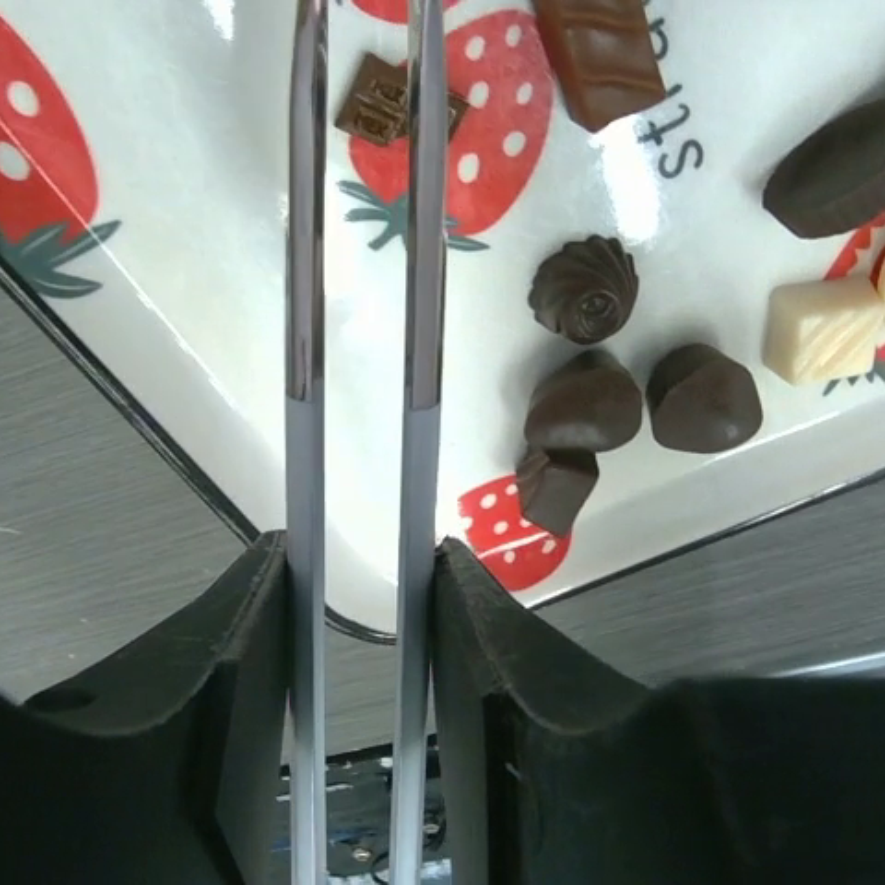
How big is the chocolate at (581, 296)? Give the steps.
Physical size ≈ 2.8 cm
Edge pixels: (562, 336), (611, 238)
Size in the image = √((611 - 562)² + (336 - 238)²) = 110 px
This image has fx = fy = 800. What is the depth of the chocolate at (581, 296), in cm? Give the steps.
Depth = focal length · physical size / size in the image = 800 · 2.8 / 110 = 20.4 cm
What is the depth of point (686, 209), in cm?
20.9
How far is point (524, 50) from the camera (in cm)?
18.4
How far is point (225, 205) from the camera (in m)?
0.205
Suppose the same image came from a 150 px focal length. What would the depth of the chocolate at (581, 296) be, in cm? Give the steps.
Depth = focal length · physical size / size in the image = 150 · 2.8 / 110 = 3.8 cm
